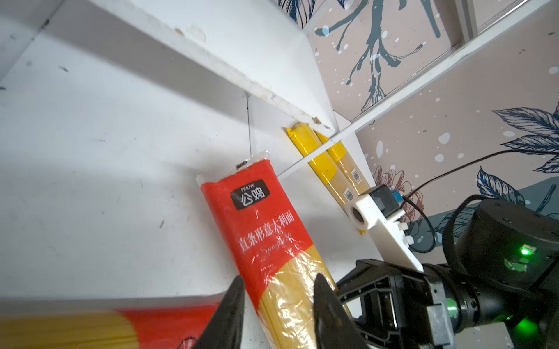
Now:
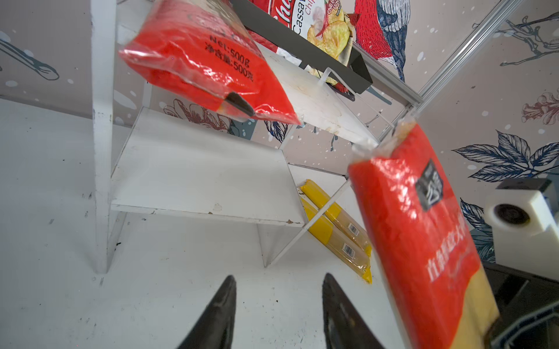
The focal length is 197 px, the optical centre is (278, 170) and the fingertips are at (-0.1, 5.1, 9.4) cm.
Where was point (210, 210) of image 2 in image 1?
[182, 28]
